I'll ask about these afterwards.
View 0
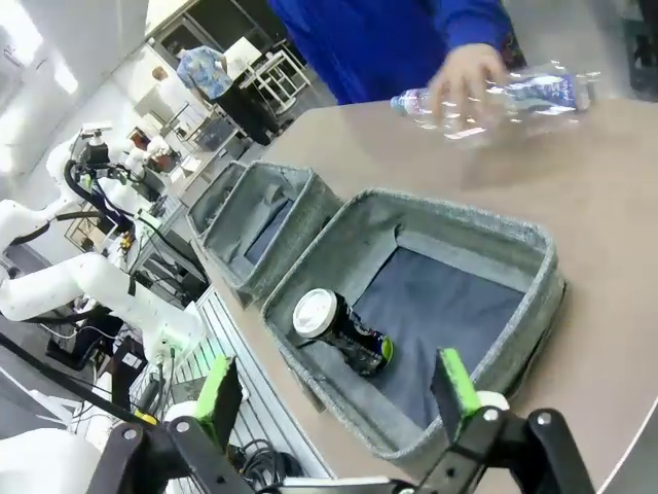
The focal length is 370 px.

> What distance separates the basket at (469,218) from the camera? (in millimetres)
Its depth is about 342mm.
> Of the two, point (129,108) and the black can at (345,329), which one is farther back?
Probably point (129,108).
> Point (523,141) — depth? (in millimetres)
It's about 459mm away.
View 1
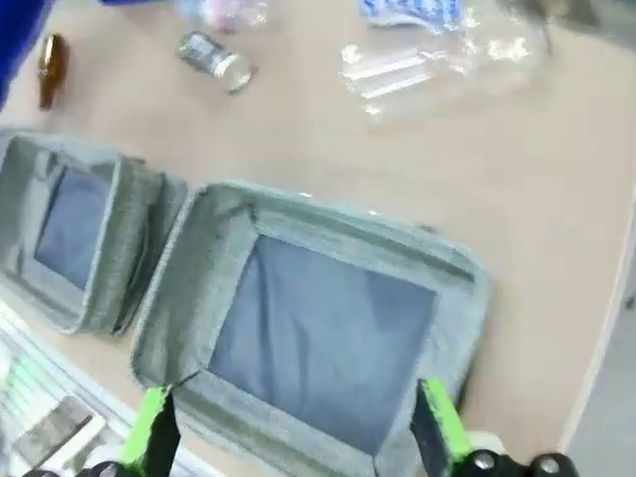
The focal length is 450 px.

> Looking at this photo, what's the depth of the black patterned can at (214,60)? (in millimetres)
It's about 530mm away.
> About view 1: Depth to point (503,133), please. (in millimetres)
Depth: 425mm.
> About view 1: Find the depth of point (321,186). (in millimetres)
Roughly 480mm from the viewpoint.
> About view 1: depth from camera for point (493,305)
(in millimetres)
The depth is 387mm.
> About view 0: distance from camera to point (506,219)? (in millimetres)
Around 300mm.
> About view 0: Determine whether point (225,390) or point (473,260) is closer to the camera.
Point (225,390) is closest.
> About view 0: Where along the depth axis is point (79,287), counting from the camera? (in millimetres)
Maybe 815mm.
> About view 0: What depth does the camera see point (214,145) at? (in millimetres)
Roughly 2303mm.
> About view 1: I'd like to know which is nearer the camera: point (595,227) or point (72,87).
Point (595,227) is nearer the lens.
